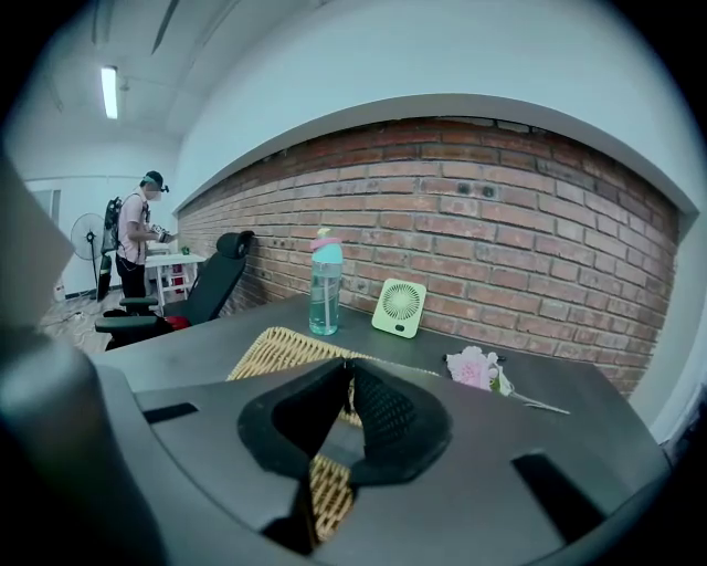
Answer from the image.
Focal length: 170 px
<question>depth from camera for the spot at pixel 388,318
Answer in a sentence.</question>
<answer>That's 488 millimeters.</answer>
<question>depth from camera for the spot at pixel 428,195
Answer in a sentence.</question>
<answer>That's 458 millimeters.</answer>
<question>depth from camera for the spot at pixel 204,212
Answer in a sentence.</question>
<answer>That's 1364 millimeters.</answer>
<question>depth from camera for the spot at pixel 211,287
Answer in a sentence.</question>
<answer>That's 743 millimeters.</answer>
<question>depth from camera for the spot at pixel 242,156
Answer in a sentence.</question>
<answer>That's 691 millimeters.</answer>
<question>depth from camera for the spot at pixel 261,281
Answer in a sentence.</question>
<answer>That's 918 millimeters.</answer>
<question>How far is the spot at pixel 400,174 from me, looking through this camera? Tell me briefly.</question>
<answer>Roughly 484 millimeters from the viewpoint.</answer>
